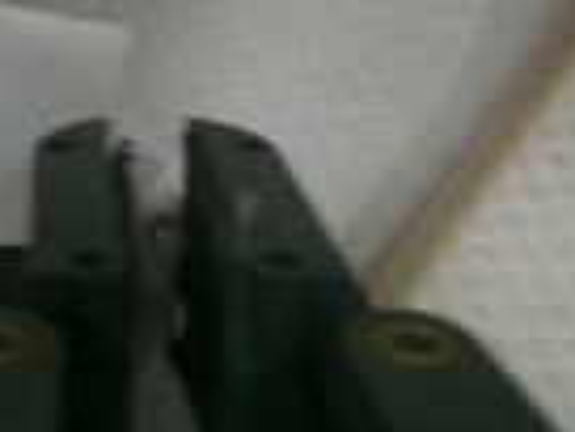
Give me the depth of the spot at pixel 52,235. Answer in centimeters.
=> Looks like 8.2 centimeters.
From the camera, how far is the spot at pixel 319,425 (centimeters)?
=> Around 7.9 centimeters.
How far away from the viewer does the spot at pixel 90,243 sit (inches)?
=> Its depth is about 3.2 inches.
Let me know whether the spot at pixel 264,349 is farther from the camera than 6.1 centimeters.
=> yes
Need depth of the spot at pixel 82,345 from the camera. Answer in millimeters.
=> I'd say 79 millimeters.
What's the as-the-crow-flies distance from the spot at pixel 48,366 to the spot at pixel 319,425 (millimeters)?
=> Just about 24 millimeters.
